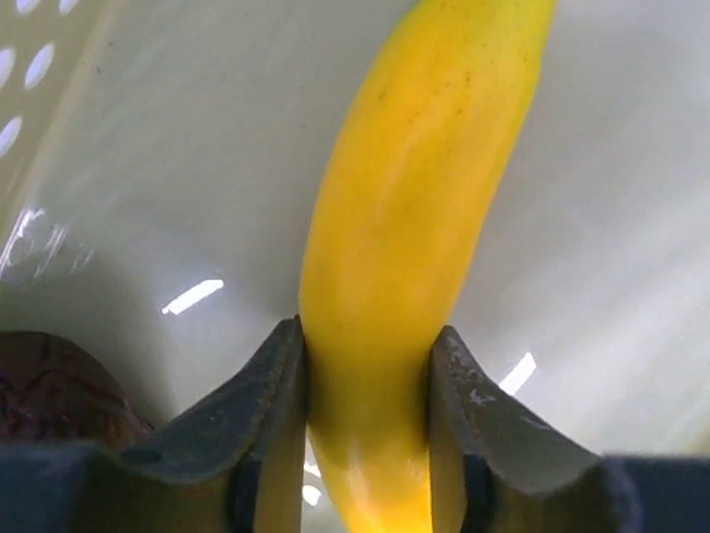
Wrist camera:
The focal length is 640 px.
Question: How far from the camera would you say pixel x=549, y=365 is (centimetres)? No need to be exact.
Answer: 17cm

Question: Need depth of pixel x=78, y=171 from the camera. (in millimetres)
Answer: 143mm

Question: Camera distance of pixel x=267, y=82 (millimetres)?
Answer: 139mm

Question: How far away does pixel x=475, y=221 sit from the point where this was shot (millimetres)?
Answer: 126mm

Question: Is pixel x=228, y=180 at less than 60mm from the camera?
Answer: No

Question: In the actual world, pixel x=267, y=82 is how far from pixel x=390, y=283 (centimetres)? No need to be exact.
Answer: 5cm

